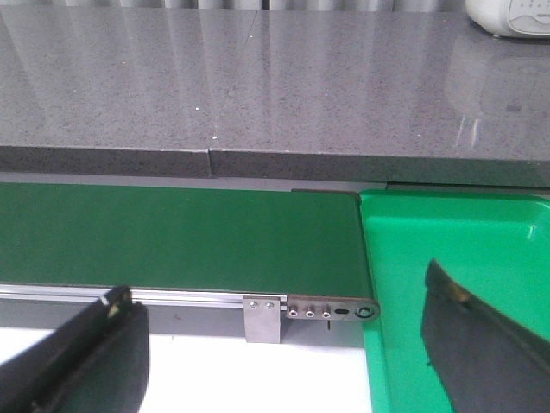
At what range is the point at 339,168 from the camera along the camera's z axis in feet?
1.725

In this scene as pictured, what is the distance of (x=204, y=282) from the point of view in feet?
1.282

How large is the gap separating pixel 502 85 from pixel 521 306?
0.372 metres

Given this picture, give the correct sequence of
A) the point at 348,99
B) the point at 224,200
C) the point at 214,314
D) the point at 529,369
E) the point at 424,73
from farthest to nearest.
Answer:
the point at 424,73 > the point at 348,99 > the point at 224,200 > the point at 214,314 > the point at 529,369

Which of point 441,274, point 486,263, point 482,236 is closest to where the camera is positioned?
point 441,274

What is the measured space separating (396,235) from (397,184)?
0.066m

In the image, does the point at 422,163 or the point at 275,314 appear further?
the point at 422,163

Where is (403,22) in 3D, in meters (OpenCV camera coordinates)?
(0.285, -0.409, 0.943)

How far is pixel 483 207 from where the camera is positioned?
54.8cm

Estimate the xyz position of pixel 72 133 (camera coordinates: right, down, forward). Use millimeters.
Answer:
(-261, -94, 548)

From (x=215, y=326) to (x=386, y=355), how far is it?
0.559 ft

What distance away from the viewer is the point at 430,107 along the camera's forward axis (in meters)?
0.609

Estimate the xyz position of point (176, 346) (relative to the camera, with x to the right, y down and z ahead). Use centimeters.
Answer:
(-9.6, 13.7, 42.1)

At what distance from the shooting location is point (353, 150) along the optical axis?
0.517 m

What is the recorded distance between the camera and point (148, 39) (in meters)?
0.842

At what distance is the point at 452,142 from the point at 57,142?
491 millimetres

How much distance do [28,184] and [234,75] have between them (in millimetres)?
354

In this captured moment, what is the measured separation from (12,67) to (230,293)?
615 millimetres

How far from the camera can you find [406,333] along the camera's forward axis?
17.04 inches

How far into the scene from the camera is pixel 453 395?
3.96 inches

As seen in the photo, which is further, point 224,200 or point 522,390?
point 224,200

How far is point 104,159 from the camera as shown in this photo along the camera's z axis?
530 mm

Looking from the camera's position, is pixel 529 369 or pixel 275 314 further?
pixel 275 314
